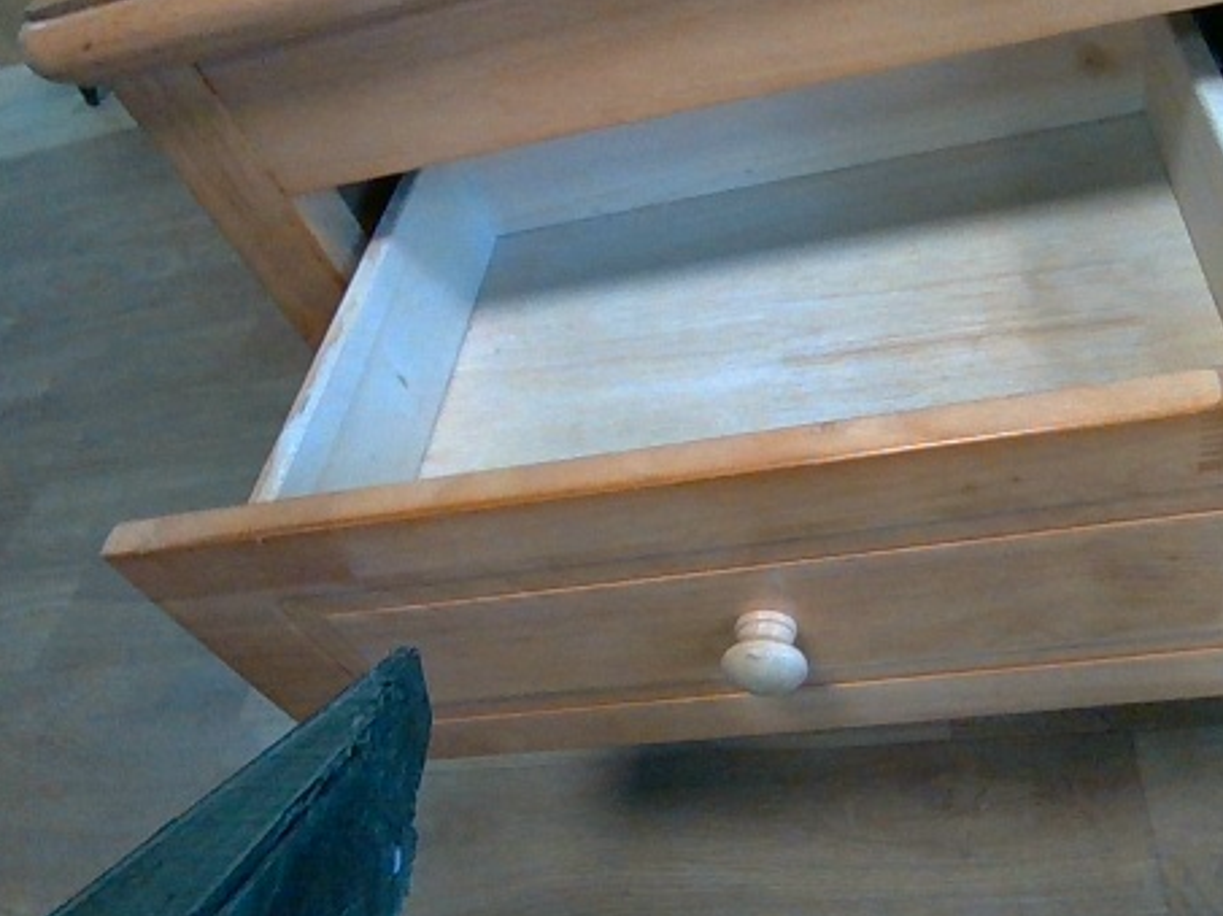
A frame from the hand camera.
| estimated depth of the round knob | 303 millimetres |
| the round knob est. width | 22 millimetres |
